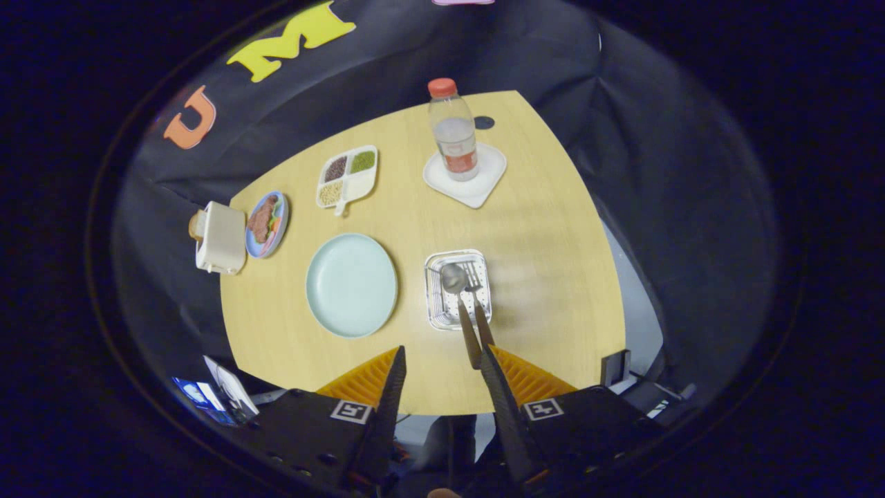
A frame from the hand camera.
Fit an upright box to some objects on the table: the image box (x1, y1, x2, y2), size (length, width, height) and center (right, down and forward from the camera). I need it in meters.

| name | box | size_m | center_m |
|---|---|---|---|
| light blue plate | [306, 233, 398, 338] | [0.214, 0.193, 0.016] | [-0.173, 0.078, 0.375] |

